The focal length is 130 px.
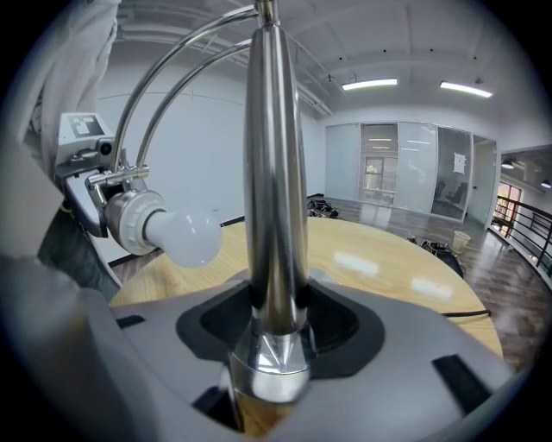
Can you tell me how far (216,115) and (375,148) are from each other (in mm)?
4013

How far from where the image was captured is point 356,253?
239mm

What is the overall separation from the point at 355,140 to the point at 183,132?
14.014ft

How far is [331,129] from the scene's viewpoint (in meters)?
3.60

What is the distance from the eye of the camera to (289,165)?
0.208ft

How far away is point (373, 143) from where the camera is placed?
2.93 meters

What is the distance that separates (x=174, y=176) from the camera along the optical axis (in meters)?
1.53

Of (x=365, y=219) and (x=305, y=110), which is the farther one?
(x=305, y=110)

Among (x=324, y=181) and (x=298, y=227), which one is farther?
(x=324, y=181)

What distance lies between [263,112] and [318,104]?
4.22m

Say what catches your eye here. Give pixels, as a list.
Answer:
- white bulb (186, 235)

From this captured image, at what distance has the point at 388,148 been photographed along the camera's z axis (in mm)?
2694

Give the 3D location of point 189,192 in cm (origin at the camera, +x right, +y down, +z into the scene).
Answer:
(-132.1, -36.5, 174.4)

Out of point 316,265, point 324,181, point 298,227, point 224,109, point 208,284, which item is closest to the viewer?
point 298,227

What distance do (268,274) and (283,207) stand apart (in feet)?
0.12

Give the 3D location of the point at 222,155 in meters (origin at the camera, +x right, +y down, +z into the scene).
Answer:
(-0.905, -1.033, 1.993)

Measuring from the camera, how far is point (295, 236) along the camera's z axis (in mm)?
66

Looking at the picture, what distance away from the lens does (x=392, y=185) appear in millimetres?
2888
